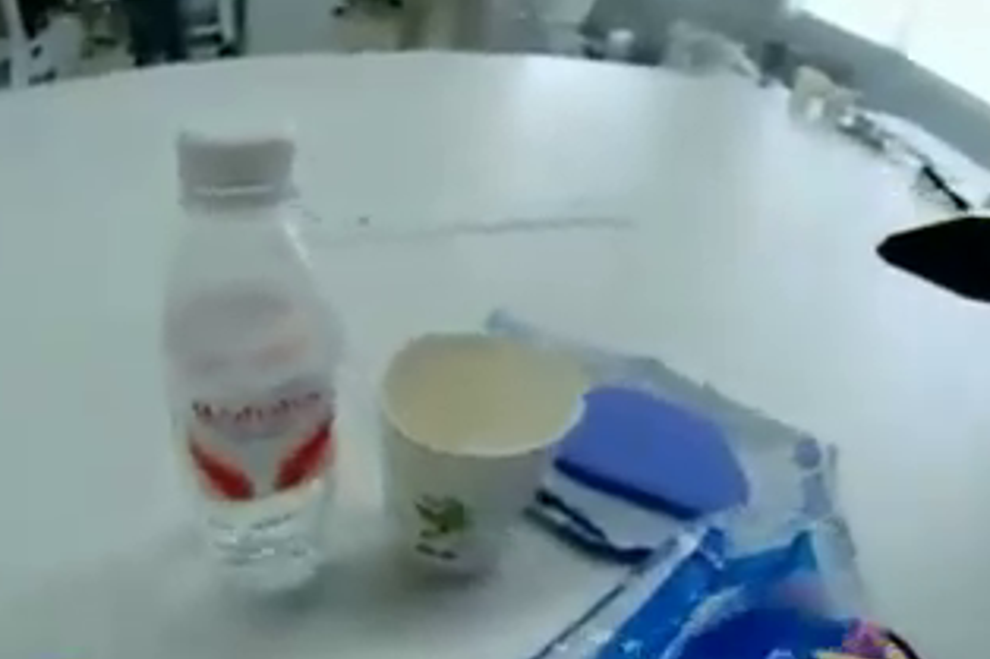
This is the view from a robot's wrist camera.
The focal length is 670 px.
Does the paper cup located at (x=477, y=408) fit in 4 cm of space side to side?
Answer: no
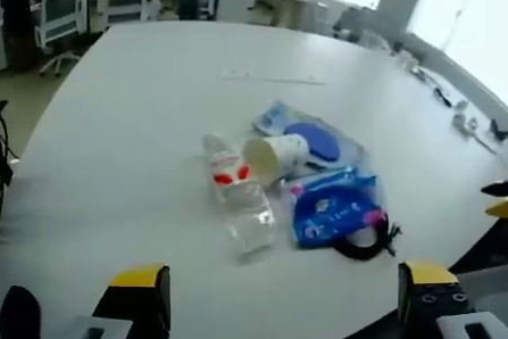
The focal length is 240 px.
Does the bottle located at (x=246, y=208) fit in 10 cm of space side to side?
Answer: yes
